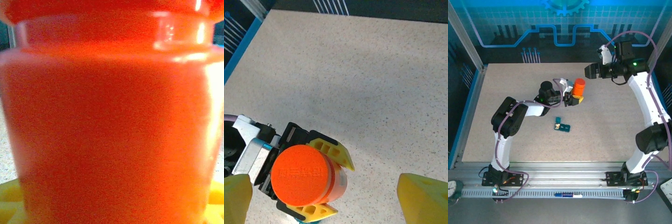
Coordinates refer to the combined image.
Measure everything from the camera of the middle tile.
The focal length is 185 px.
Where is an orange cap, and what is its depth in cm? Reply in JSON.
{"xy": [301, 174], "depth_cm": 14.8}
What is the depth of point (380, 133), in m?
0.395
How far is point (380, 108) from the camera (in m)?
0.414
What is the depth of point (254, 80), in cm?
63.6
